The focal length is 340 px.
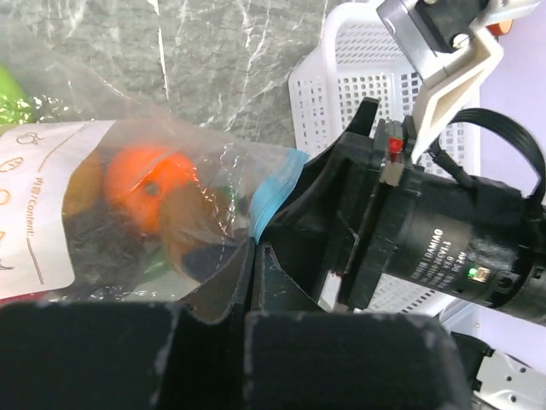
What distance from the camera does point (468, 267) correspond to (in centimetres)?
14.8

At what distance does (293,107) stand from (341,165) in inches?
10.15

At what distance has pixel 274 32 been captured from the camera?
36.1 cm

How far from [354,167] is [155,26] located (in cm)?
25.0

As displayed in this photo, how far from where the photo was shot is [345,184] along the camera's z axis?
0.141 m

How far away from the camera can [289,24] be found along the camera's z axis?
371 millimetres

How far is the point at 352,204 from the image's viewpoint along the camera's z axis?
14.2 cm

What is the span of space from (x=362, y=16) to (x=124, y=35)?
0.669ft

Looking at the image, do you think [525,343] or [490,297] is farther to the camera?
[525,343]

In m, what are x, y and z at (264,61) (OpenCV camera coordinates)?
(-0.008, -0.156, 0.358)

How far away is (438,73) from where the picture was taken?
135 millimetres

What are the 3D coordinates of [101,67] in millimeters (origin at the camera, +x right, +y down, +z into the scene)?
(-139, -115, 271)

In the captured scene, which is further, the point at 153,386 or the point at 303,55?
the point at 303,55

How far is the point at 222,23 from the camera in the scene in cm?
32.6

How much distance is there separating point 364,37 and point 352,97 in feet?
0.367

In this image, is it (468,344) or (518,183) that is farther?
(518,183)

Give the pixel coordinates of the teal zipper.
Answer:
(273, 192)

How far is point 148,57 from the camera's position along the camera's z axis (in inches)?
11.44
